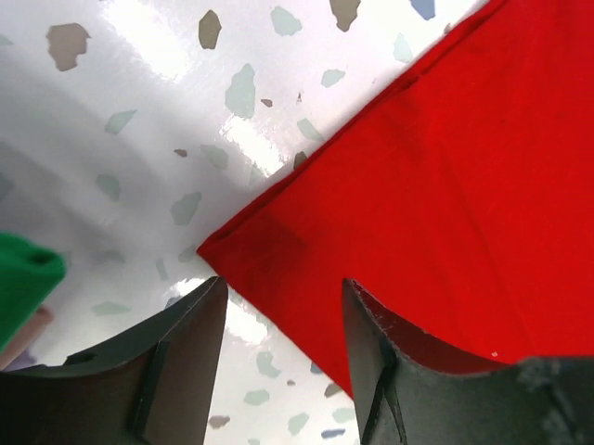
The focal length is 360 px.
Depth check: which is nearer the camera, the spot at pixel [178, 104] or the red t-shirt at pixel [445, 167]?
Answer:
The spot at pixel [178, 104] is nearer the lens.
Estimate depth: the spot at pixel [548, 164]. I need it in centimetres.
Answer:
That's 21.6cm.
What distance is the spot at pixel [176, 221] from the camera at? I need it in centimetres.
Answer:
Looks like 15.6cm.
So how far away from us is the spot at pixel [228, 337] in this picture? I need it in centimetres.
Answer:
Roughly 18.0cm from the viewpoint.
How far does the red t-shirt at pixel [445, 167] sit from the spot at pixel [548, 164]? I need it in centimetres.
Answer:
It comes to 7.6cm.
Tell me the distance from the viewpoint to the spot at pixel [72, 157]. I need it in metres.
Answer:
Its depth is about 0.137m.
